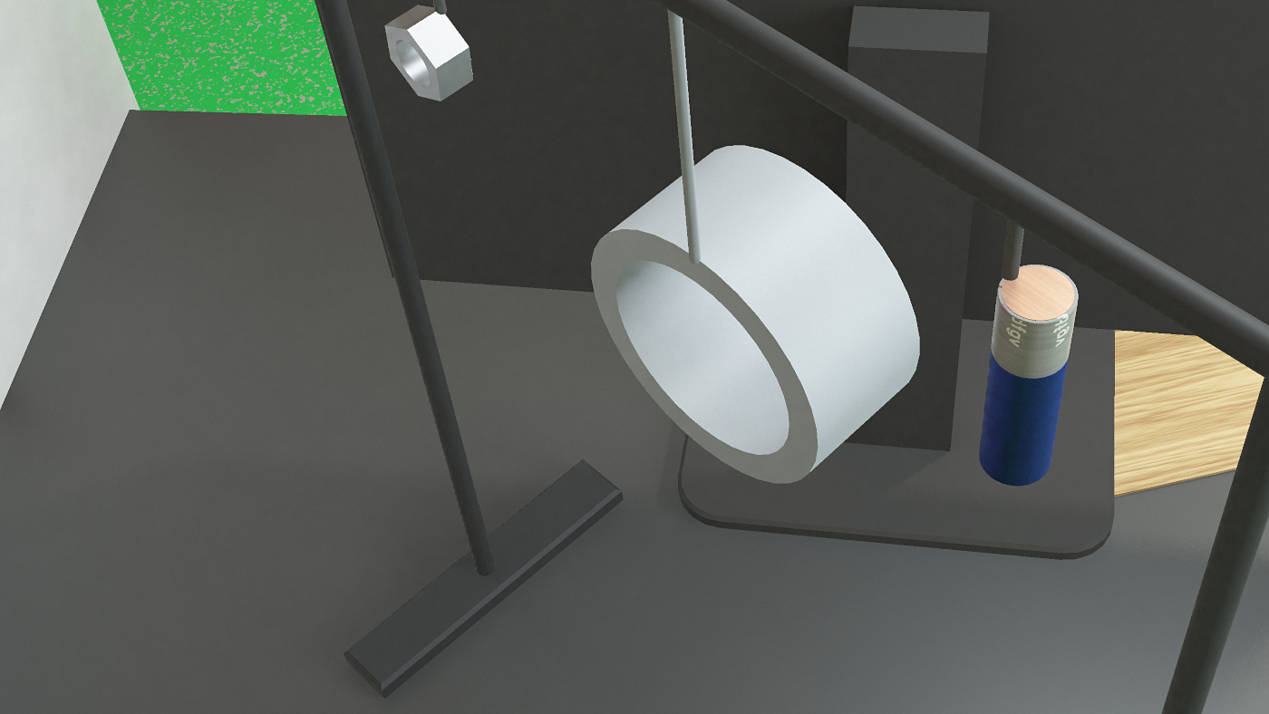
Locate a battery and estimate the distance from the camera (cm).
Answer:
(1026, 373), 42.4 cm

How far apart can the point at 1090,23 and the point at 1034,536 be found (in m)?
0.276

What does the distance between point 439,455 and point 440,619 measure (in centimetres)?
11.0

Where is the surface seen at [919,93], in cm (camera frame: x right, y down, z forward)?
(11.7, -10.8, 74.0)

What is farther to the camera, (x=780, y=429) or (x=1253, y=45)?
(x=1253, y=45)

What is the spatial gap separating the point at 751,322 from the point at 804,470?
6.0cm

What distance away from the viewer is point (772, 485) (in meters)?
0.922

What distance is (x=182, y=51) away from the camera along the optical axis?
248.7 cm

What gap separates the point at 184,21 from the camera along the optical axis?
2.528m

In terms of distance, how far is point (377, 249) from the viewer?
1.066 metres

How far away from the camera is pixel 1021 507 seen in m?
0.901

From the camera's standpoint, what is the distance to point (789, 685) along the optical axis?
2.830ft

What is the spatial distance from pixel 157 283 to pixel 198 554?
0.655ft

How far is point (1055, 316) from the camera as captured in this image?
410mm

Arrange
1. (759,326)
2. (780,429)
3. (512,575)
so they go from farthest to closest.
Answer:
(512,575)
(780,429)
(759,326)

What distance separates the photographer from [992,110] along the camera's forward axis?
2.543ft

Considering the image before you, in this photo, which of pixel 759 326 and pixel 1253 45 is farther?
pixel 1253 45

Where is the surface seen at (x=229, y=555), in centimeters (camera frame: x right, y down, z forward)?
(-21.0, 10.3, 93.6)
